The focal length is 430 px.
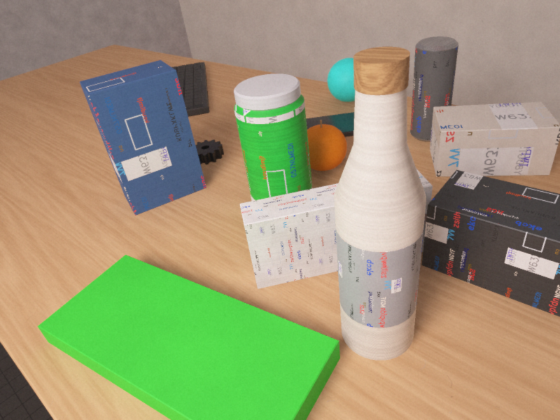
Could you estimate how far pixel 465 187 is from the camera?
1.287 ft

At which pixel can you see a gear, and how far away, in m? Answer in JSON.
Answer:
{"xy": [209, 151], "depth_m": 0.644}

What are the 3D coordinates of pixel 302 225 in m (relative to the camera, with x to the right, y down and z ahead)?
(0.020, 0.014, 0.388)

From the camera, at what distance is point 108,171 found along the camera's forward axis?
2.182 ft

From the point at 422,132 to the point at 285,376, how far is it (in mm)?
427

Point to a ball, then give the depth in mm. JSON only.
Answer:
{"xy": [342, 80], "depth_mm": 725}

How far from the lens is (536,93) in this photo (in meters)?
0.888

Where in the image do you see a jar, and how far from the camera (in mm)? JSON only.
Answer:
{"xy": [273, 135], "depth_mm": 439}

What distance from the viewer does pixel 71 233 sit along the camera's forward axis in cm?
54.0

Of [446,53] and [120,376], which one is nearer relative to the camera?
[120,376]

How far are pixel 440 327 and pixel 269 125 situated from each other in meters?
0.245

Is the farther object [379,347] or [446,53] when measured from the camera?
[446,53]

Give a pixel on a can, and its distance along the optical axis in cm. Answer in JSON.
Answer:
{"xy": [432, 82], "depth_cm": 56.7}

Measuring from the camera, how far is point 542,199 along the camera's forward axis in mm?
364

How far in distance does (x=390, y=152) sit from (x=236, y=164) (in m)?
0.405

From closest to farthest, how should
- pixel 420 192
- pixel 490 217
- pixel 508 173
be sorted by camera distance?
pixel 420 192 < pixel 490 217 < pixel 508 173

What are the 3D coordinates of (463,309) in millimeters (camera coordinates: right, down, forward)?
(159, 87, 373)

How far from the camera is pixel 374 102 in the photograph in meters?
0.236

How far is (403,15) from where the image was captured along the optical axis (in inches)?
39.19

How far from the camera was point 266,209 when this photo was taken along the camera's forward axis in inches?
15.37

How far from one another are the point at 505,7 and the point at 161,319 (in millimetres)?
878
